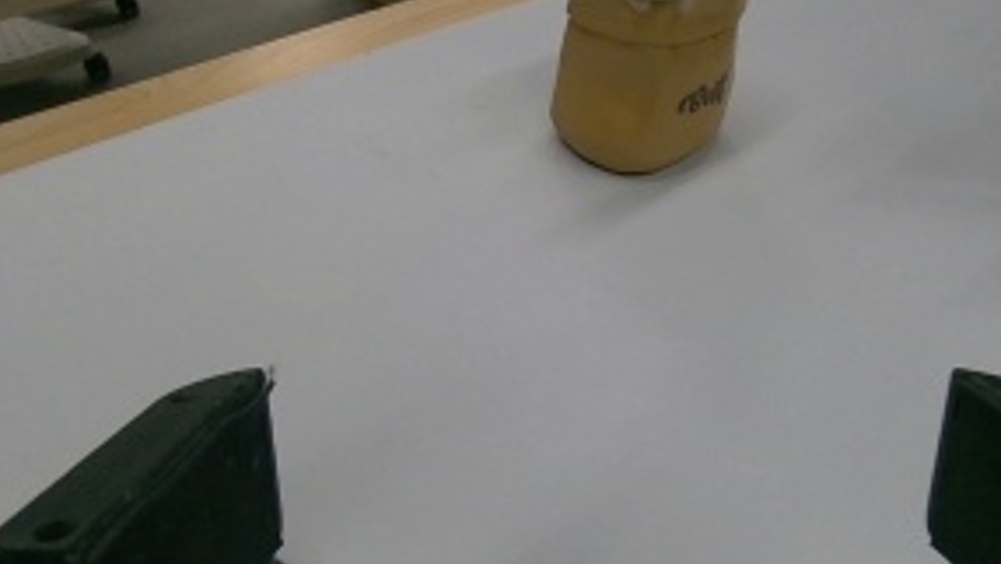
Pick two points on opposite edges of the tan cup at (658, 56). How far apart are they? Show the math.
True size ≈ 7.3 cm
Edge pixels: (566, 41), (731, 69)
Size in the image = √((731 - 566)² + (69 - 41)²) = 167 px
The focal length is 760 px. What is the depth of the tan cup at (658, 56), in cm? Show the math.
Distance = focal length · true size / size in the image = 760 · 7.3 / 167 = 33.2 cm
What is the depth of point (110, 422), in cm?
24.6
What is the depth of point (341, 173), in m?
0.35
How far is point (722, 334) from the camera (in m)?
0.27
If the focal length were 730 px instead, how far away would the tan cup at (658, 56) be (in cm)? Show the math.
Distance = focal length · true size / size in the image = 730 · 7.3 / 167 = 31.9 cm
